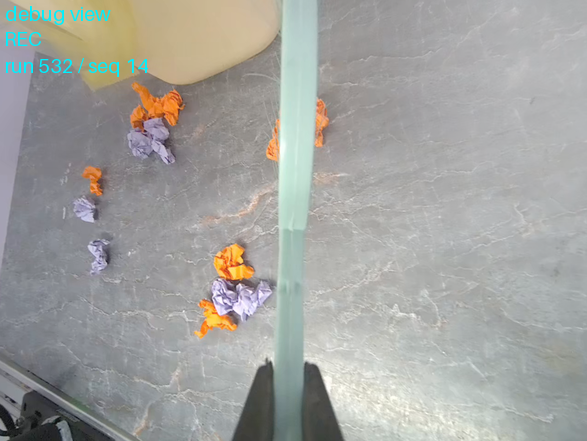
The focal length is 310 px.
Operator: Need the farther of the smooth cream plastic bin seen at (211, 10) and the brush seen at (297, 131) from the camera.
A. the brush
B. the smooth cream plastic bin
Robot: B. the smooth cream plastic bin
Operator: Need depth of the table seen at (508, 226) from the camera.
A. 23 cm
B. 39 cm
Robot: A. 23 cm
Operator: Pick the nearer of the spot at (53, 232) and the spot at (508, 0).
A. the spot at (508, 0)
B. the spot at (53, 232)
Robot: A. the spot at (508, 0)
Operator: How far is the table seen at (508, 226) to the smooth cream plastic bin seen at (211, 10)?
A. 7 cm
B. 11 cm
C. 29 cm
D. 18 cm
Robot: C. 29 cm
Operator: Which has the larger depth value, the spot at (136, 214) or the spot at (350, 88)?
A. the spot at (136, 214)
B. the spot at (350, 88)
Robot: A. the spot at (136, 214)
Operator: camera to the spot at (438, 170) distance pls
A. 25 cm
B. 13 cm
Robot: A. 25 cm
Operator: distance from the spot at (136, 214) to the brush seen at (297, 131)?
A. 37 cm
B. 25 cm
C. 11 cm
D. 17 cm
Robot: A. 37 cm
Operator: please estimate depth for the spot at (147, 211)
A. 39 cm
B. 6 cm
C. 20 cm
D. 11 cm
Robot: A. 39 cm
